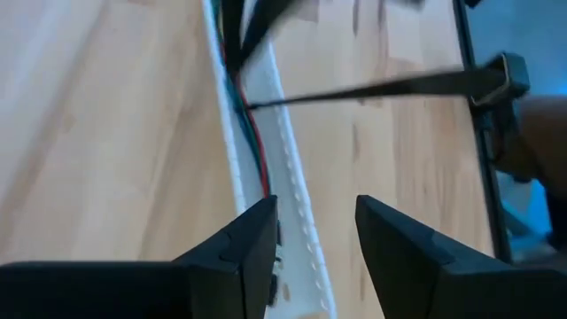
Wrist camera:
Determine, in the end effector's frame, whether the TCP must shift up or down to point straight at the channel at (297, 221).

In the end effector's frame, pointing straight at the channel at (297, 221) requires the gripper to move down.

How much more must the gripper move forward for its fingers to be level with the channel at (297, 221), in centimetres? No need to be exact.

Only counting the approach direction, the channel at (297, 221) is forward of the fingertip plane by 11 centimetres.

